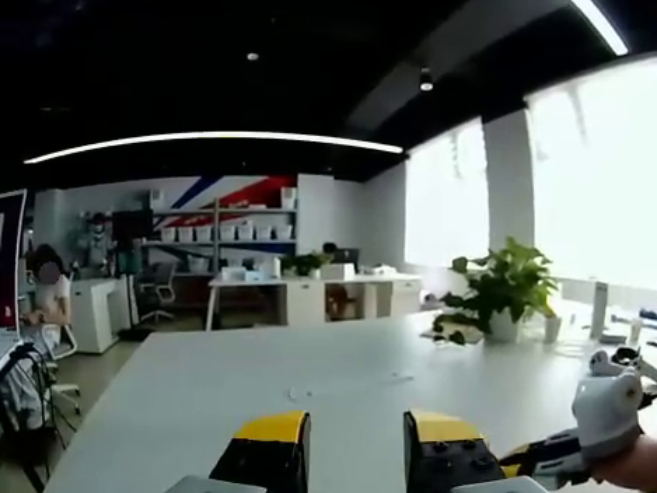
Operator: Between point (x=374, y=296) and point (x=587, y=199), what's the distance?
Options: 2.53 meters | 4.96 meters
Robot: 2.53 meters
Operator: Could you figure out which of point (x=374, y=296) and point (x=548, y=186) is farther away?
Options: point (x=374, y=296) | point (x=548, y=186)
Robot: point (x=374, y=296)
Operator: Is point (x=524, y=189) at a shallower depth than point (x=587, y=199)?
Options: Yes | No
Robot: No
